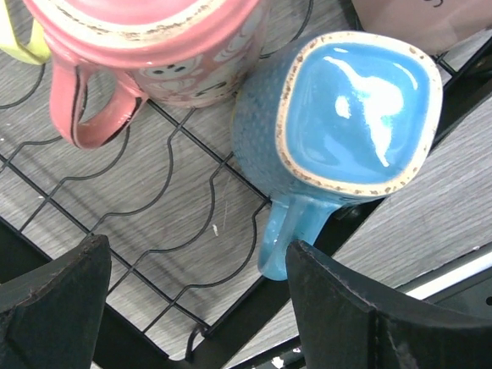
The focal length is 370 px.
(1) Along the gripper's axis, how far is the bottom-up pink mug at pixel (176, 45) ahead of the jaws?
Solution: roughly 2.1 cm
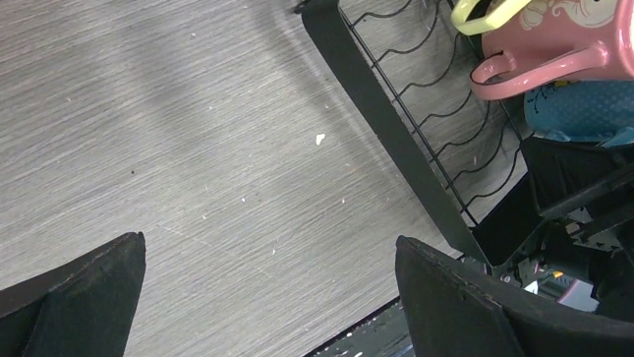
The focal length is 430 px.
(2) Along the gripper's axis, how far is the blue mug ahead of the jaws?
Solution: roughly 18.3 cm
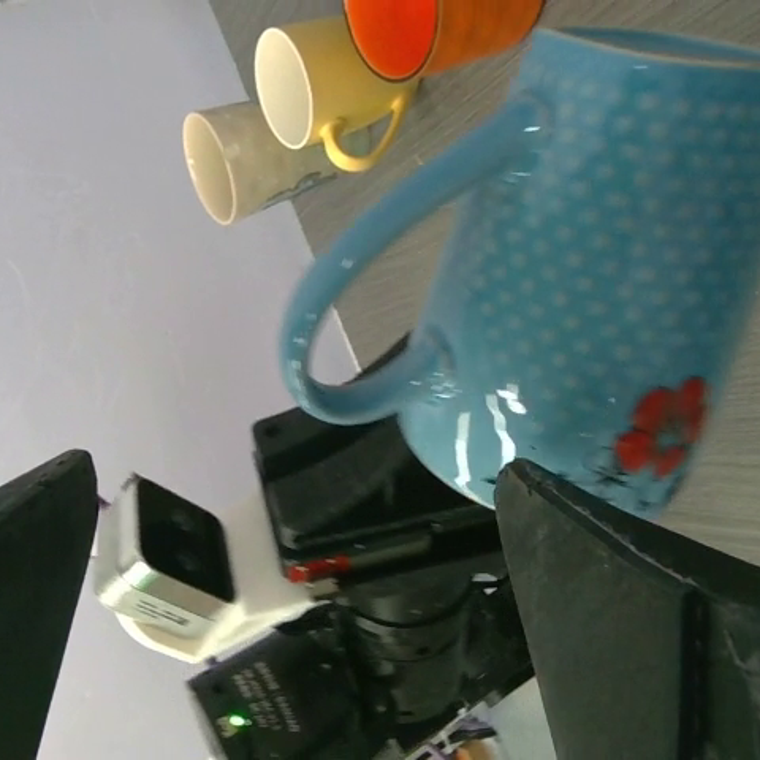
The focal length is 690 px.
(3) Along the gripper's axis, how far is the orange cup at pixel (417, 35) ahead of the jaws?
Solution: roughly 31.3 cm
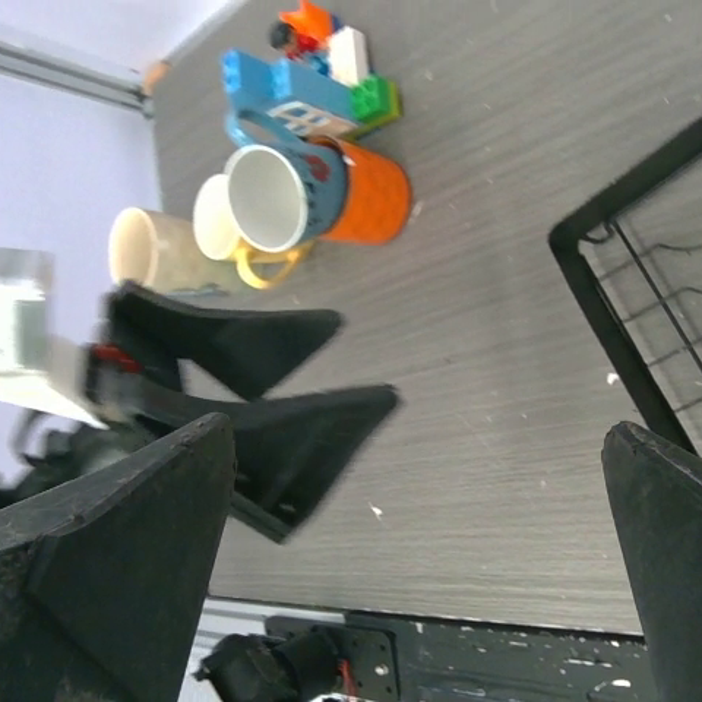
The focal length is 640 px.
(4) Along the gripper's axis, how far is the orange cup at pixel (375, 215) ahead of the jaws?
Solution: roughly 37.3 cm
